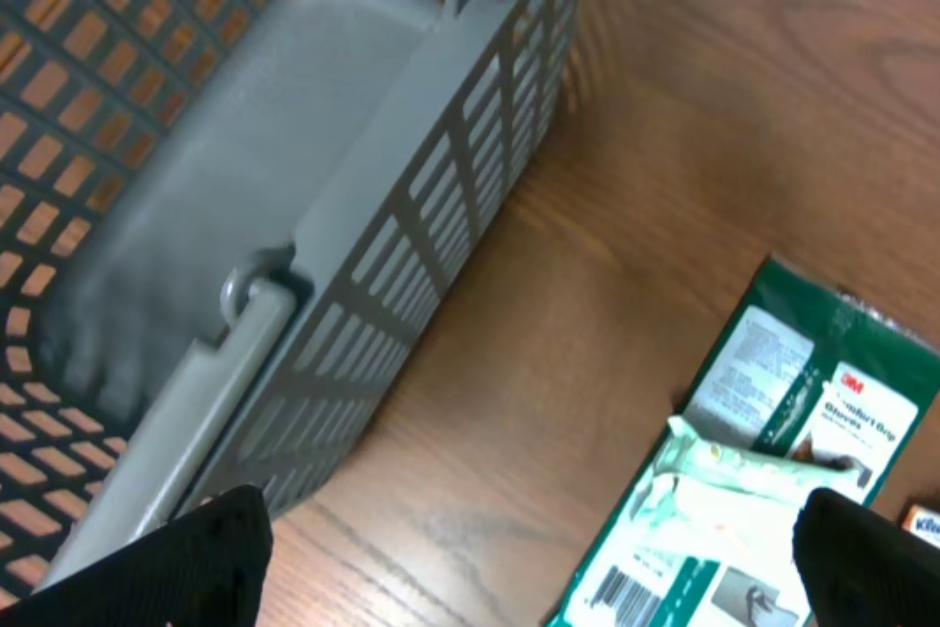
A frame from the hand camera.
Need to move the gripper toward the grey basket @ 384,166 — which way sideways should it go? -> left
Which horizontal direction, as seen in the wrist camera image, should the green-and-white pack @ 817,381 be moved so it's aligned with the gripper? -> left
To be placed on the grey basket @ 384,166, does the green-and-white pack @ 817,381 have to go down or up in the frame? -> up
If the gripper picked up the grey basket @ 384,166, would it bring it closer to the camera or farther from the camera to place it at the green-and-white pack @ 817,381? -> farther
